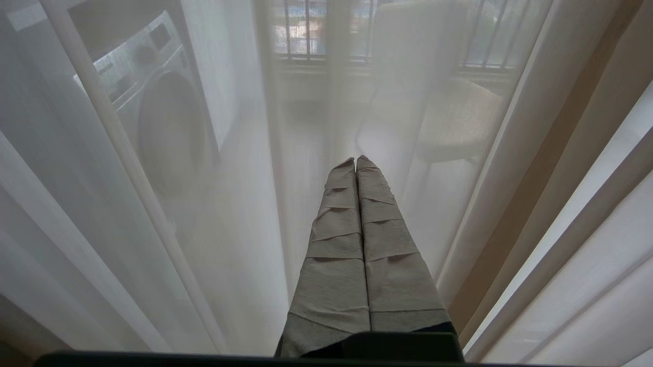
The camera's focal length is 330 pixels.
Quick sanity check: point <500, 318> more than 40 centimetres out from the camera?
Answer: Yes
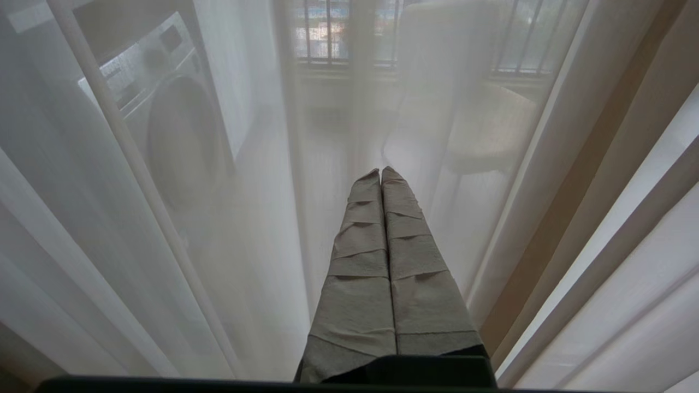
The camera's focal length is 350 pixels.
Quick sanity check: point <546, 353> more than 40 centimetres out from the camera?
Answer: Yes
